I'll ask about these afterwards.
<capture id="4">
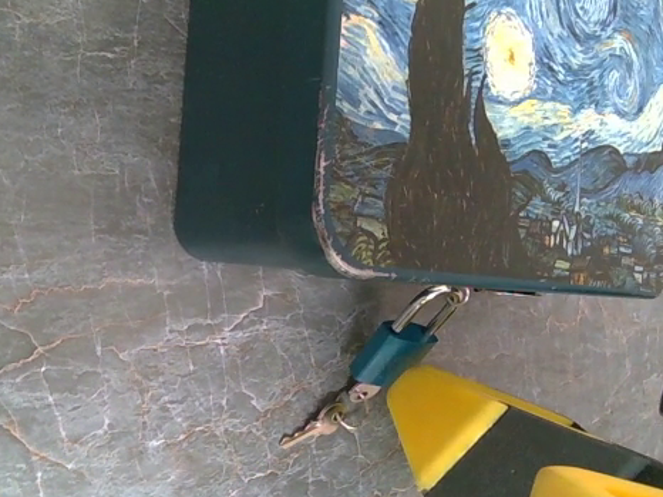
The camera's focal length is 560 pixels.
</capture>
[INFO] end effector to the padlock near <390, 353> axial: 10.0 cm
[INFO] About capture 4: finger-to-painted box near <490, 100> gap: 11.2 cm
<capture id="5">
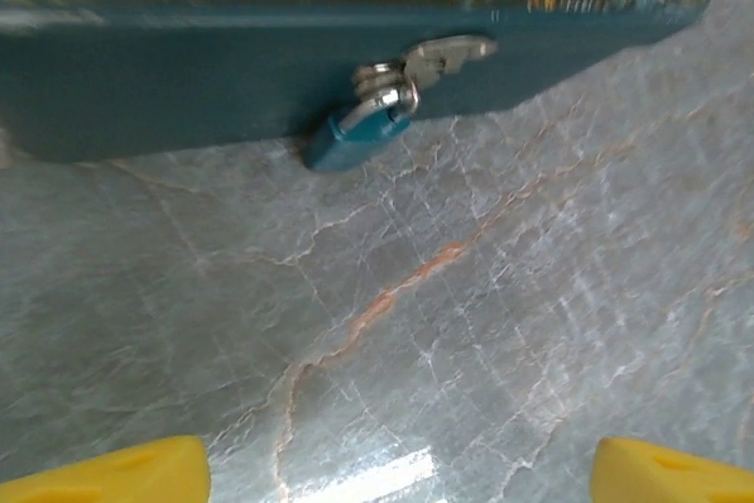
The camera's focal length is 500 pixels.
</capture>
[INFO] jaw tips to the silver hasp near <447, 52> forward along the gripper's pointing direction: 4.0 cm
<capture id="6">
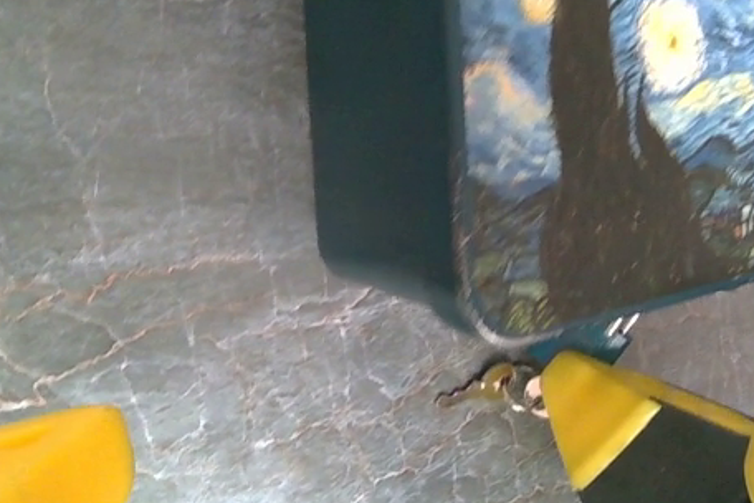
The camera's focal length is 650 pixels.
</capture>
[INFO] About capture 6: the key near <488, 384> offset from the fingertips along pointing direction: 9.9 cm
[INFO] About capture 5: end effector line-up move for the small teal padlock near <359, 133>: 1.1 cm to the left, 4.9 cm up
